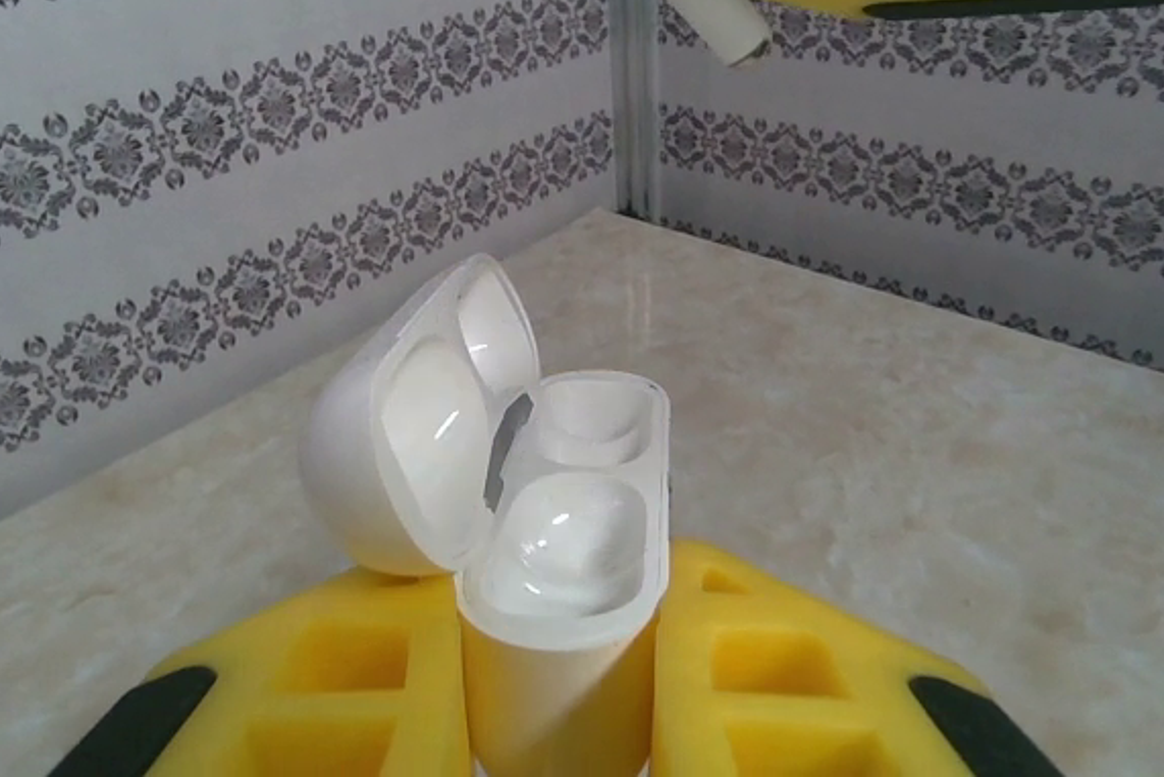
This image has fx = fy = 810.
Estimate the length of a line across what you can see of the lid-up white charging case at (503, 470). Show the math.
Real span ≈ 3.7 cm
Opposite edges: (355, 357), (662, 592)
Apparent span = sqrt((662 - 355)^2 + (592 - 357)^2) = 387 px
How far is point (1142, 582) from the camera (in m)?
0.415
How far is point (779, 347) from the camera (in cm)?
63.1
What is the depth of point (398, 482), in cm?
7.0
